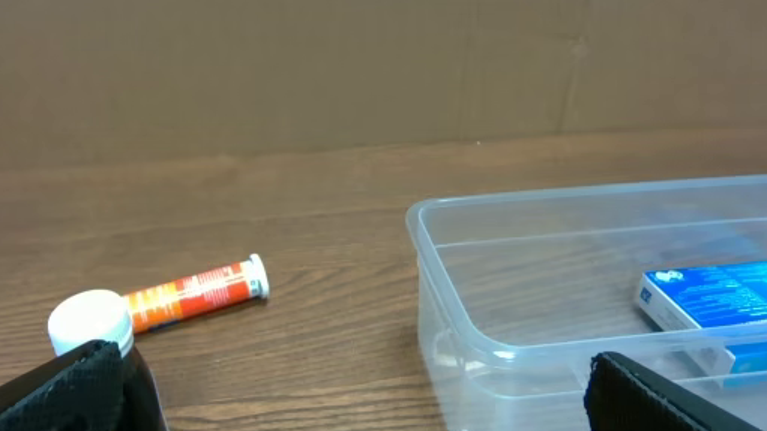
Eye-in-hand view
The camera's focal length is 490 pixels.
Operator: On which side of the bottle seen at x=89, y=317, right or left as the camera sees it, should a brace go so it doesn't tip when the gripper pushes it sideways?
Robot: left
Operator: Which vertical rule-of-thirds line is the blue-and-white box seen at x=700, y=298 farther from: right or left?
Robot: left
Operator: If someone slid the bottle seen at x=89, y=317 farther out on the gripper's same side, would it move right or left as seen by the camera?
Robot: left
